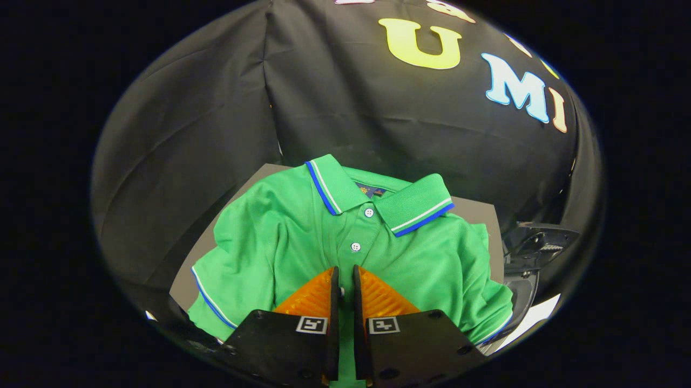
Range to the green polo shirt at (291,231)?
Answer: Roughly 17.5 centimetres.
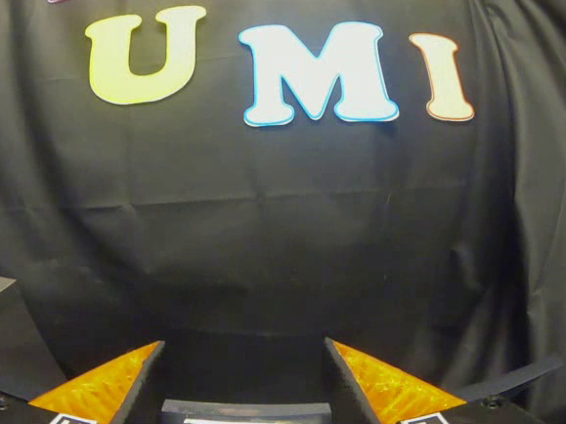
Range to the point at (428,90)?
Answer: Roughly 71.4 centimetres.
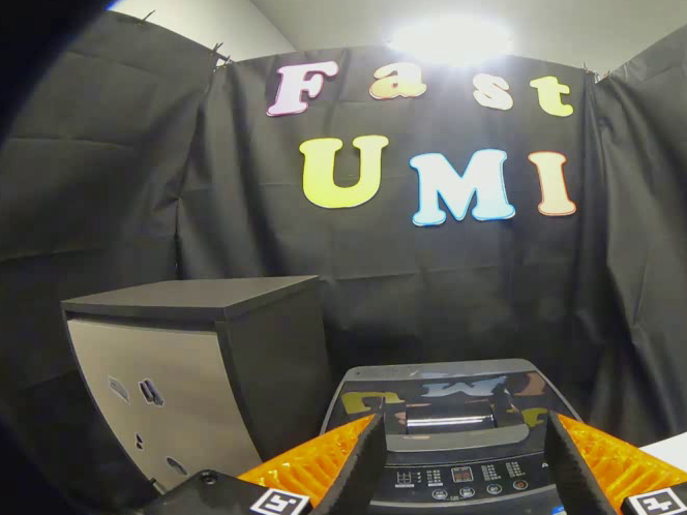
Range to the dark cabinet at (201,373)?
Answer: Roughly 32.8 centimetres.
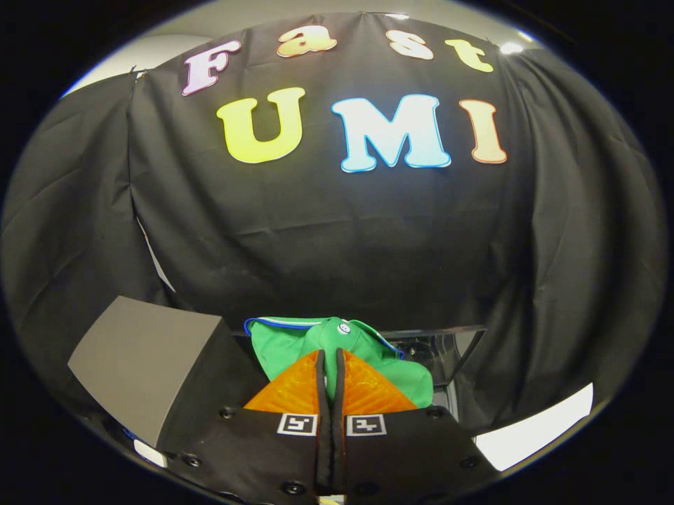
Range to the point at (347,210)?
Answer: Roughly 75.0 centimetres.
